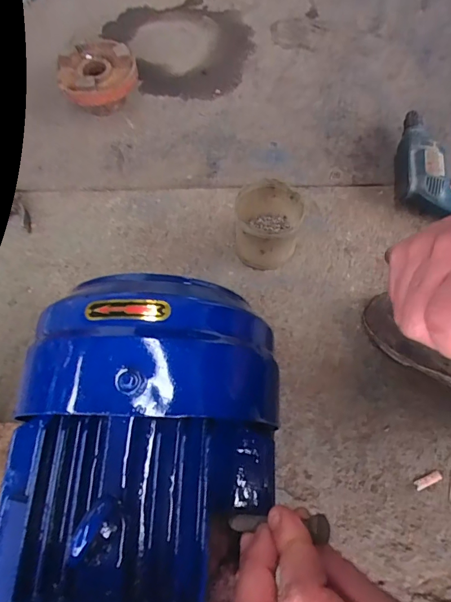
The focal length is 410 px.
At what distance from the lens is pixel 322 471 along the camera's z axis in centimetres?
55.8

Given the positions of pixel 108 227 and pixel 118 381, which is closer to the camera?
pixel 118 381

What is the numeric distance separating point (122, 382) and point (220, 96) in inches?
30.78

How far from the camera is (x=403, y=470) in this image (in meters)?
0.56

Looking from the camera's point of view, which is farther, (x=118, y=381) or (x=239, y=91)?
(x=239, y=91)

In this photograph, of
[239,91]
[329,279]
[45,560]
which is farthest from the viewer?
[239,91]

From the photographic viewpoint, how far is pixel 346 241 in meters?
0.71

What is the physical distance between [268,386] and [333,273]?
40.7cm

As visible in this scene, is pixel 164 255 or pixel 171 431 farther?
pixel 164 255

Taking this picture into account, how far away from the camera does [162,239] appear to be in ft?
2.38

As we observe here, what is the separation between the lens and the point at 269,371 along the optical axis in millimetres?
324

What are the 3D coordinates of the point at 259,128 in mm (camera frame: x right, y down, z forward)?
(68, -345, 819)

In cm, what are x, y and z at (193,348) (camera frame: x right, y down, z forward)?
(-2.2, 3.2, 27.5)

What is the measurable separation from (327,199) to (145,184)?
0.34 meters

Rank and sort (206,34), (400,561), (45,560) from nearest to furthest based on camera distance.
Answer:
(45,560)
(400,561)
(206,34)

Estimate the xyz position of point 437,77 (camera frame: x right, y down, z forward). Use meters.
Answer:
(0.467, -0.490, 0.898)

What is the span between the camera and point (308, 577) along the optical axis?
0.19 m

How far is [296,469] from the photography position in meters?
0.56

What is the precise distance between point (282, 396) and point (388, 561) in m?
0.24

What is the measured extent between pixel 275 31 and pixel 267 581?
1.10 m

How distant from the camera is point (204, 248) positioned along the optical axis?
0.71 metres

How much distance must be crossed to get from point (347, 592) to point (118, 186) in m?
0.73

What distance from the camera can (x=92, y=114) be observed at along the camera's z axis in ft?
2.84
